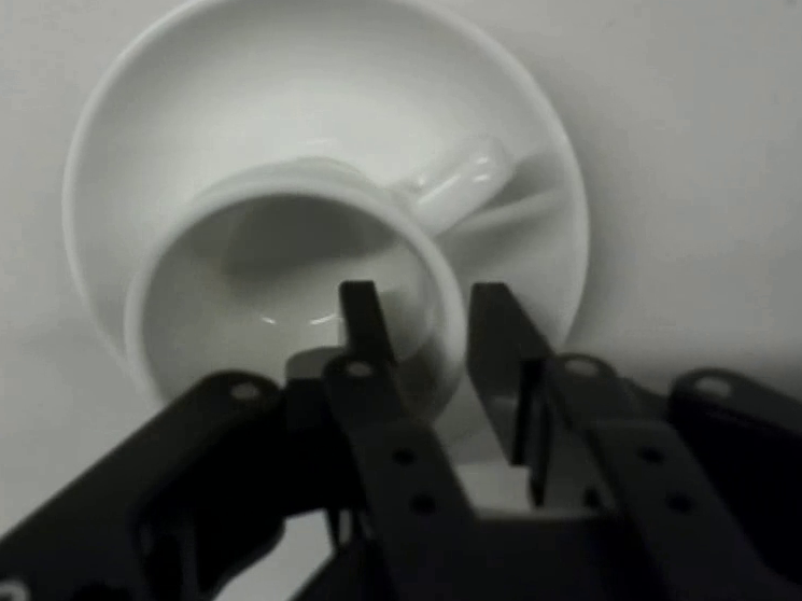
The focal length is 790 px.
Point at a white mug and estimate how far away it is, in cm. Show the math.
Position in the image: (292, 227)
Edge pixels: (144, 258), (455, 277)
Size in the image = √((455 - 144)² + (277 - 258)²) = 312 px
Physical size ≈ 7.2 cm
Distance = focal length · physical size / size in the image = 790 · 7.2 / 312 = 18.2 cm
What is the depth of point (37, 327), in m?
0.225
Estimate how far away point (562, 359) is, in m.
0.129
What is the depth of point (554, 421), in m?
0.116
